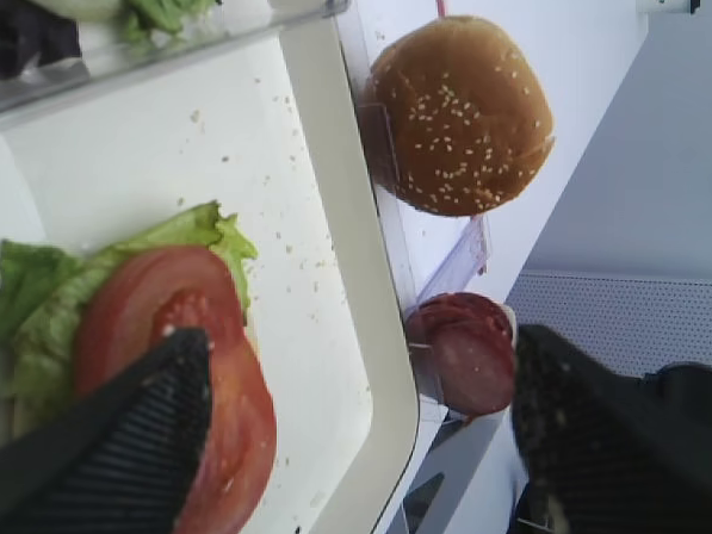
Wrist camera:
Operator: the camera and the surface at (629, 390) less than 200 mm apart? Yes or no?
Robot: Yes.
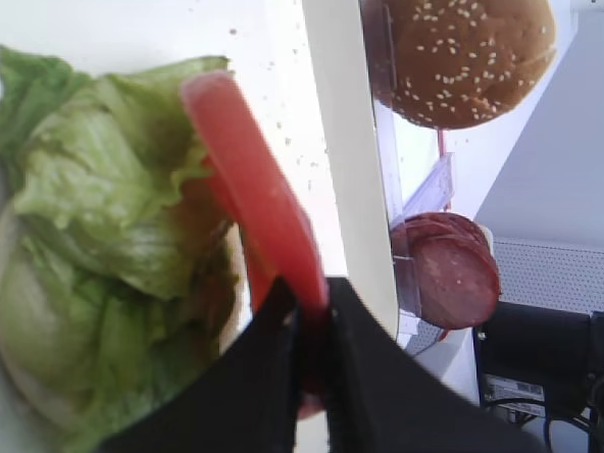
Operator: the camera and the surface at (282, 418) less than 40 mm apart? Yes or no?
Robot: No.
